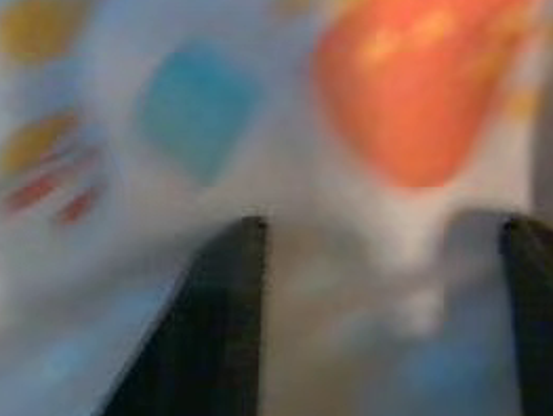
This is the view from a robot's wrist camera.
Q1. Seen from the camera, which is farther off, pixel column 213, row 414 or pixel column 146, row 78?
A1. pixel column 146, row 78

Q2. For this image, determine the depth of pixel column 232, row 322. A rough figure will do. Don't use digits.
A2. three inches

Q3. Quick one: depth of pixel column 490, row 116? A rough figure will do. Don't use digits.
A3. four inches

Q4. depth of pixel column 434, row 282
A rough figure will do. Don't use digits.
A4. four inches

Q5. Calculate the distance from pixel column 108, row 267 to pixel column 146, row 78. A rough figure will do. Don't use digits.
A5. one inch

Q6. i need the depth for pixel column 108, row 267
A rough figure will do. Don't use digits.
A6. five inches

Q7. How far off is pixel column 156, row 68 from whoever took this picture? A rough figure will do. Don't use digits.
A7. five inches

